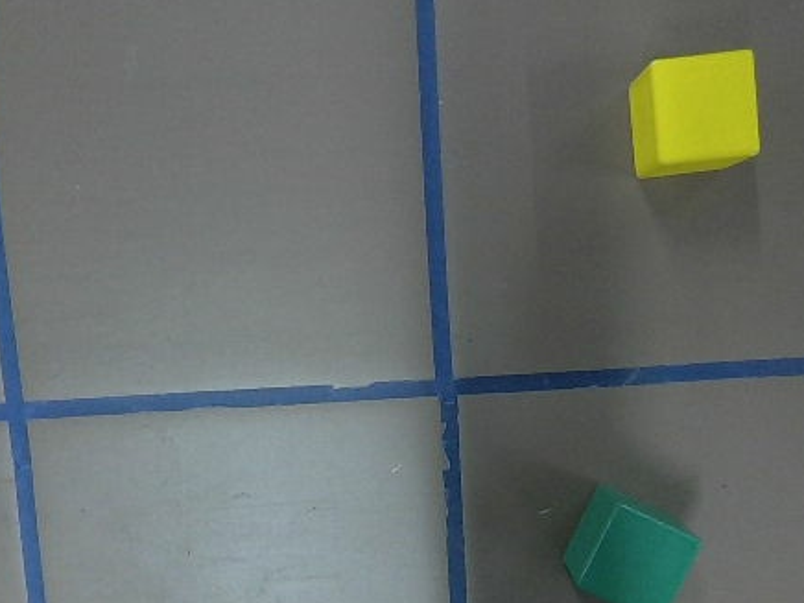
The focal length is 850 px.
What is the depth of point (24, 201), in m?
0.461
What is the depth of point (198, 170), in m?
0.460
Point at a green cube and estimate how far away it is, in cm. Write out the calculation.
Location: (629, 555)
Opposite edges: (578, 529), (684, 582)
Size in the image = sqrt((684 - 578)^2 + (582 - 529)^2) = 119 px
Real size ≈ 6.0 cm
Depth = focal length * real size / size in the image = 850 * 6.0 / 119 = 42.9 cm
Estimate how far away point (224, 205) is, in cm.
46.2
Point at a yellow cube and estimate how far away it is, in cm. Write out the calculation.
Location: (696, 104)
Opposite edges: (630, 120), (757, 107)
Size in the image = sqrt((757 - 630)^2 + (120 - 107)^2) = 128 px
Real size ≈ 6.2 cm
Depth = focal length * real size / size in the image = 850 * 6.2 / 128 = 41.2 cm
